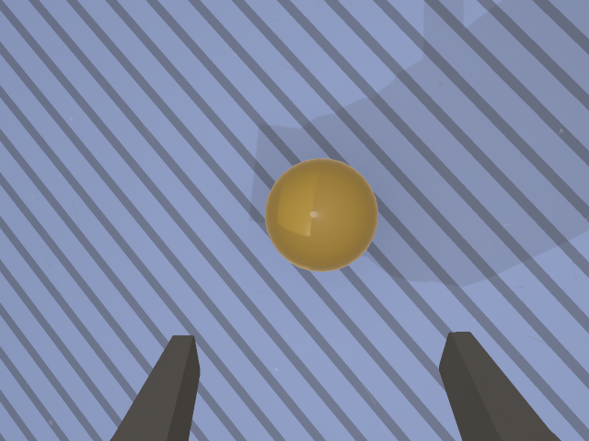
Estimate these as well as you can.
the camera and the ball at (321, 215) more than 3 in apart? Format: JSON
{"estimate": true}
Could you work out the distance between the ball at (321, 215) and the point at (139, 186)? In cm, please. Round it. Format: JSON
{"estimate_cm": 10}
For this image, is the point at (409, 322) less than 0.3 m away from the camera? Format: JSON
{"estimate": true}
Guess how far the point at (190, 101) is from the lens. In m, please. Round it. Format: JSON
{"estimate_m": 0.20}
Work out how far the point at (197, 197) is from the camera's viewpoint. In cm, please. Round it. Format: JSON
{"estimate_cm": 19}
